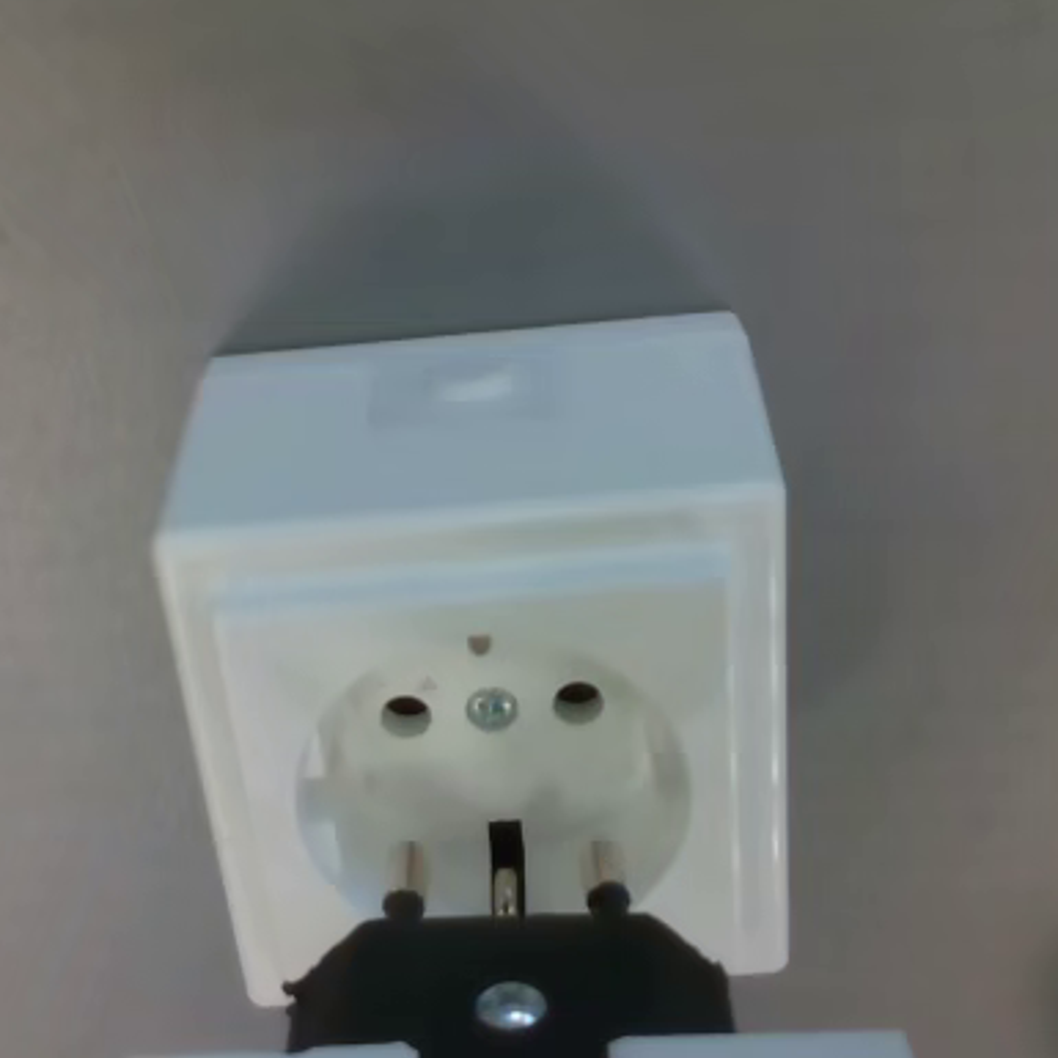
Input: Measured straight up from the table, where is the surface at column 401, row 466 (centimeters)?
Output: 3.4 cm
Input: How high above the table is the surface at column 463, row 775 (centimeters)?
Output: 3.3 cm
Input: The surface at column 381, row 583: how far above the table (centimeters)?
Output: 4.8 cm
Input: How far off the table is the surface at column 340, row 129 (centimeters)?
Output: 0.0 cm
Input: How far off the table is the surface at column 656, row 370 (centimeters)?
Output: 1.6 cm
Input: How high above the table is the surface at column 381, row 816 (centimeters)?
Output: 3.9 cm
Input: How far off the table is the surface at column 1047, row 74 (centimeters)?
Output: 0.0 cm
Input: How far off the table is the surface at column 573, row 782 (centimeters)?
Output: 3.5 cm
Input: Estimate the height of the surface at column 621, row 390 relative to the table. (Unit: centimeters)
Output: 2.1 cm
